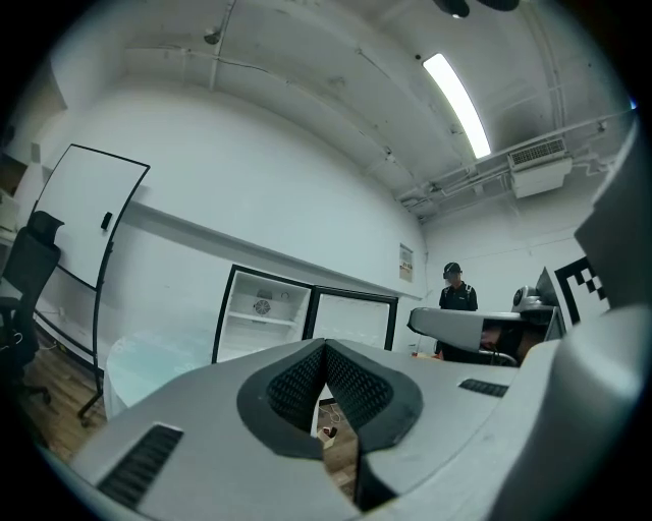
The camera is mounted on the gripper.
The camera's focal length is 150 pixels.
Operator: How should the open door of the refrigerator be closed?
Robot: The door should be swung shut gently, after checking that nothing obstructs it.
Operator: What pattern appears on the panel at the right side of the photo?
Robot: A black-and-white pattern of squares
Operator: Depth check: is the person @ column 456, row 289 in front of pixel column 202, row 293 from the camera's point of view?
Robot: No.
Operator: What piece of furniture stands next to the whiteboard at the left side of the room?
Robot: A black office chair stands next to the whiteboard.
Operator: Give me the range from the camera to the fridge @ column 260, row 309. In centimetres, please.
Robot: 80.9
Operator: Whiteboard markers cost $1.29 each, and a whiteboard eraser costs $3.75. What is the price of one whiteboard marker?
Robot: One whiteboard marker costs $1.29.
